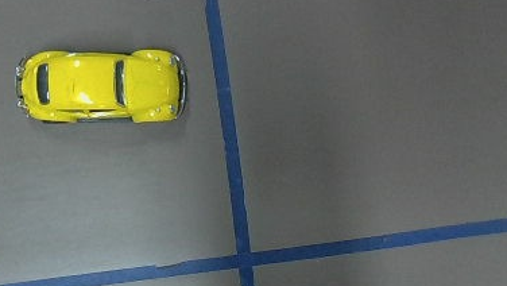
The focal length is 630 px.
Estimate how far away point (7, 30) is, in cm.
39.7
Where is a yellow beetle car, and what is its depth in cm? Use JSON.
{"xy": [61, 87], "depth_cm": 39.1}
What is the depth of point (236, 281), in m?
0.427
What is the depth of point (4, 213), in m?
0.417
